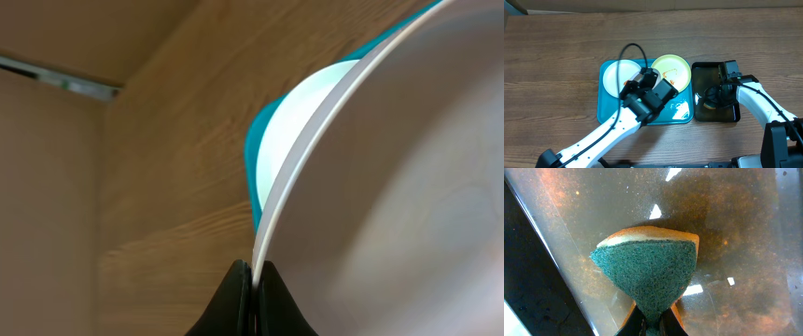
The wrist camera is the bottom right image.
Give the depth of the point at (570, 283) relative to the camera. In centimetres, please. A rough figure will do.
13

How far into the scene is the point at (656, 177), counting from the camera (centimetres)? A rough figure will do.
9

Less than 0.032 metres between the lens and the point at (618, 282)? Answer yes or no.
no

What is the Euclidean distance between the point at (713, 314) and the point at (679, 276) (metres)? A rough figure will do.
0.07

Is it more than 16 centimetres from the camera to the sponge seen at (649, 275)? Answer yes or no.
no

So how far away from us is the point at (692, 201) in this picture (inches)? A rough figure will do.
4

